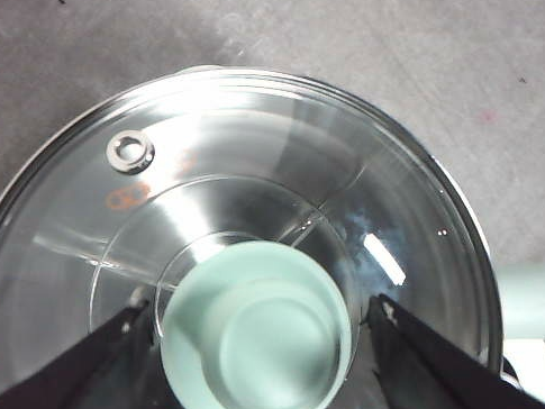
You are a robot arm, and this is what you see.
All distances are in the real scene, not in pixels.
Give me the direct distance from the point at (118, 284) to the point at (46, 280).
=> 23 millimetres
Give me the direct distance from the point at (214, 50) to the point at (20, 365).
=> 215 millimetres
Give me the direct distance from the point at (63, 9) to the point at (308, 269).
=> 251 millimetres
